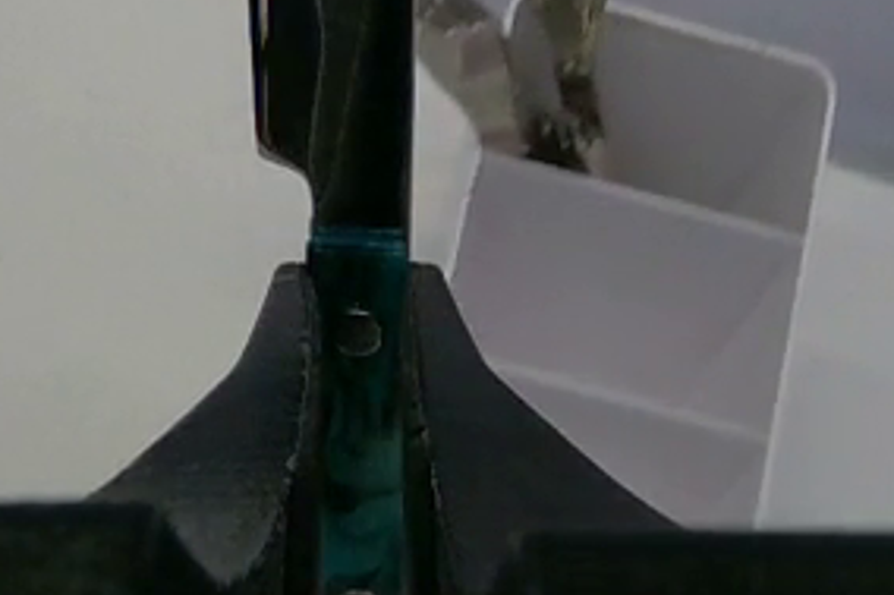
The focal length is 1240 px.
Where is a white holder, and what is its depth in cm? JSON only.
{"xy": [631, 297], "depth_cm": 36.0}
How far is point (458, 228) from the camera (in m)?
0.34
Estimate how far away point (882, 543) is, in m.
0.03
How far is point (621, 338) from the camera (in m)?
0.37
